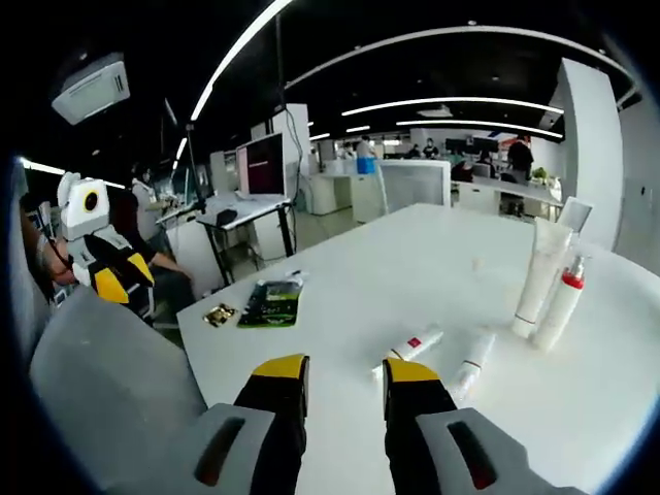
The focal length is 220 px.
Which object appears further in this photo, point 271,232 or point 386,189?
point 271,232

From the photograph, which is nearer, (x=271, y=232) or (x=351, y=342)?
(x=351, y=342)

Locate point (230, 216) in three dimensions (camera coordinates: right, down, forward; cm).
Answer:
(-33.0, -12.5, 56.8)

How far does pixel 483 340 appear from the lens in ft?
0.765

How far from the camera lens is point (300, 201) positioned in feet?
13.795

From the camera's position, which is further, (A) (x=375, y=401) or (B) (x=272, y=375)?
(A) (x=375, y=401)

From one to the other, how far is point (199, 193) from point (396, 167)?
1.254m

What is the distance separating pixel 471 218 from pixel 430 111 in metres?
5.188

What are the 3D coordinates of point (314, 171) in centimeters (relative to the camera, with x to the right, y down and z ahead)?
(-54.5, -160.9, 378.4)

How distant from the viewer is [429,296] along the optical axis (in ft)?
1.245

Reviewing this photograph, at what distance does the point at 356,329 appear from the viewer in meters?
0.326

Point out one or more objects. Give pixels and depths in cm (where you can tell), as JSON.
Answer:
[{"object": "small gold-coloured wrapper", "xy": [218, 315], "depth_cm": 37.6}, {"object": "red collar", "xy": [572, 279]}, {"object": "dark green packet", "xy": [270, 303], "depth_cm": 40.1}, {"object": "tall white tube", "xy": [541, 276]}, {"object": "plain white tube", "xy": [471, 361], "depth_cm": 20.7}, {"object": "tabletop", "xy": [413, 268], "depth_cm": 48.1}]

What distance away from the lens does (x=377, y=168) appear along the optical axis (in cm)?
115.3

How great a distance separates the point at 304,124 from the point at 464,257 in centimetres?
483.6

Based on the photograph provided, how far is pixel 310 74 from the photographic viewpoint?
8.639ft

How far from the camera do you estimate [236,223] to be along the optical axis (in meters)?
0.564

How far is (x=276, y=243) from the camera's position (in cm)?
209.4

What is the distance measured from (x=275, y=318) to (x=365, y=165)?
9.305 ft
